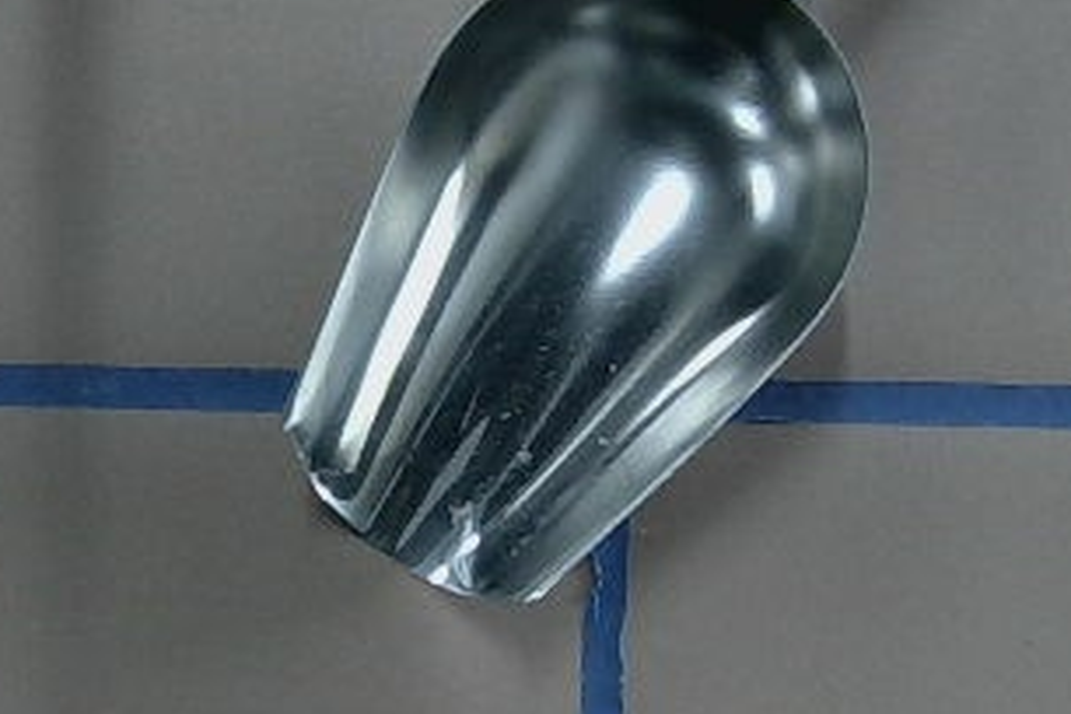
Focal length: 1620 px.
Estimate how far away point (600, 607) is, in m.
0.37
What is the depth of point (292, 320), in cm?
37.6
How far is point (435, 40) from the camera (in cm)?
37.7
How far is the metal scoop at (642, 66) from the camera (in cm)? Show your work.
Actual size ≈ 8.5 cm
Opposite edges: (487, 0), (867, 163)
Apparent size = √((867 − 487)² + (163 − 0)²) = 413 px
Distance from the camera = focal length × actual size / apparent size = 1620 × 8.5 / 413 = 33.3 cm
